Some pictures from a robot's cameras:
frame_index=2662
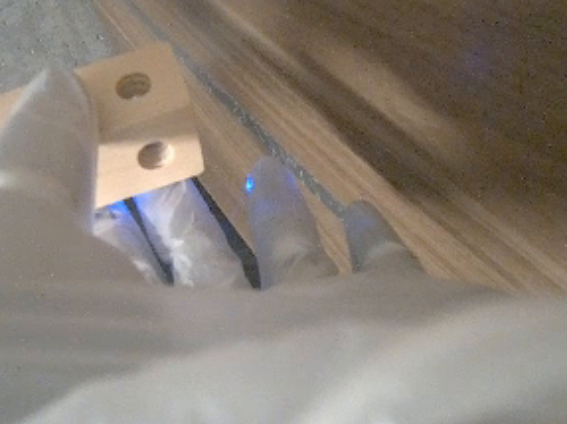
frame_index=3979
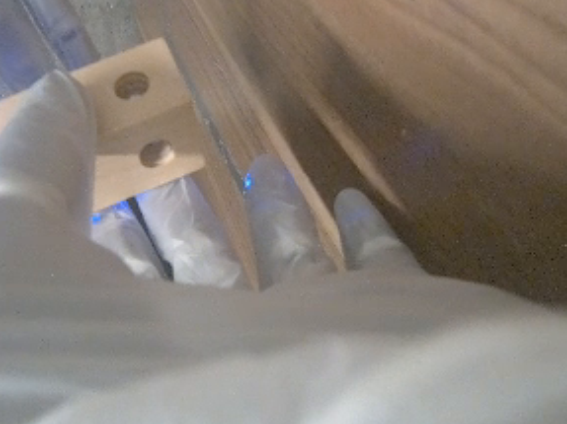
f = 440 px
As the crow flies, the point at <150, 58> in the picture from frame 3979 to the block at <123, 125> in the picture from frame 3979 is two centimetres.
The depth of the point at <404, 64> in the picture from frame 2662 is eighteen centimetres.
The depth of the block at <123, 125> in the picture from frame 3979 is twelve centimetres.
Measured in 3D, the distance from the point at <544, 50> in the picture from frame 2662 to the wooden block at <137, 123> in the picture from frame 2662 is eleven centimetres.
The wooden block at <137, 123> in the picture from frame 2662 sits thirteen centimetres from the camera.
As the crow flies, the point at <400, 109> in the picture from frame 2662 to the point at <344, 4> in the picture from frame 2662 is four centimetres.
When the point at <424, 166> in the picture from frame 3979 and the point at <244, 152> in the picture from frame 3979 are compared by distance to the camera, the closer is the point at <424, 166> in the picture from frame 3979.
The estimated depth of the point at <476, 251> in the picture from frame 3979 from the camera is fifteen centimetres.
